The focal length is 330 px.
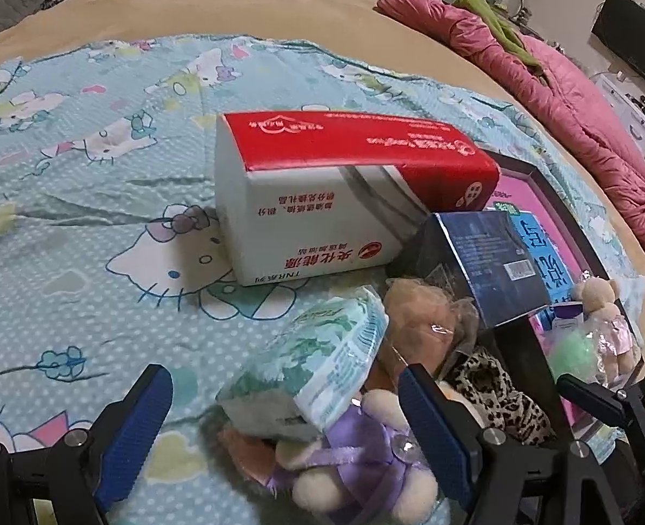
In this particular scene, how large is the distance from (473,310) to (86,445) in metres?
0.163

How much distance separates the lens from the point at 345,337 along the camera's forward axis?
13.0 centimetres

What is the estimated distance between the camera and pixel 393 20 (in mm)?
893

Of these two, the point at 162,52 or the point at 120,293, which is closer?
the point at 120,293

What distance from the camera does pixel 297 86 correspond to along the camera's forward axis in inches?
14.80

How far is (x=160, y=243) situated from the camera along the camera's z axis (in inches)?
7.69

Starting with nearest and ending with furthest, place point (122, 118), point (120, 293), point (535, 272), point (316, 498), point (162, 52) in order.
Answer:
point (316, 498) < point (120, 293) < point (535, 272) < point (122, 118) < point (162, 52)

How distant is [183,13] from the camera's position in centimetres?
48.2

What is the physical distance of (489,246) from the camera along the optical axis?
7.26 inches

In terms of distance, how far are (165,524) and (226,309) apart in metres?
0.122

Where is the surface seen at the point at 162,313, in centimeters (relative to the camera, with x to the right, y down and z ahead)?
(-8.8, 2.8, 16.7)

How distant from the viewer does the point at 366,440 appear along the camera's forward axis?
117mm

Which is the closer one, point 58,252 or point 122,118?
point 58,252

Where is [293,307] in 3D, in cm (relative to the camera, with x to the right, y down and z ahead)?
(-1.7, 2.7, 19.6)

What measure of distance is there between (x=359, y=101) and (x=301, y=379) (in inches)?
15.04

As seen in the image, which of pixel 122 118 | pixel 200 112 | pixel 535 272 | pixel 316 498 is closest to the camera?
pixel 316 498

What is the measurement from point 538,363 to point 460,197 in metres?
0.129

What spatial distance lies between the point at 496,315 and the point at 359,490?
11.2 centimetres

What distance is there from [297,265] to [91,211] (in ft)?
0.493

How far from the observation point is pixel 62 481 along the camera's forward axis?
0.146 feet

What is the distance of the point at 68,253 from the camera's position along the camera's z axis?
0.553ft

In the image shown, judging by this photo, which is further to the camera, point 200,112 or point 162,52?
point 162,52

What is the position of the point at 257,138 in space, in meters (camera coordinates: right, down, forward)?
(-0.031, -0.062, 0.155)
